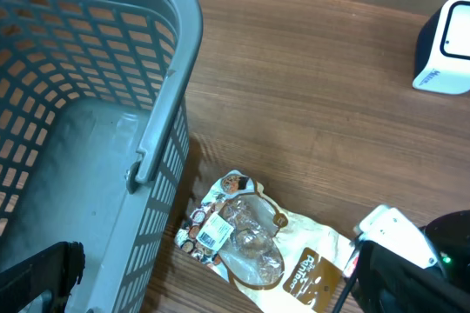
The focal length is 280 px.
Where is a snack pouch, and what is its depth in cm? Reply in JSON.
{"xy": [279, 255], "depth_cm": 40.2}
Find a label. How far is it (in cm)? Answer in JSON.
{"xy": [215, 231], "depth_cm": 41.8}
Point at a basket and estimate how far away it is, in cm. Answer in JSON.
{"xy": [64, 70], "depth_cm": 40.9}
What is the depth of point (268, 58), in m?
0.52
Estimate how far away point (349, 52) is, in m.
0.52
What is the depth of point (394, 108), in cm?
48.0
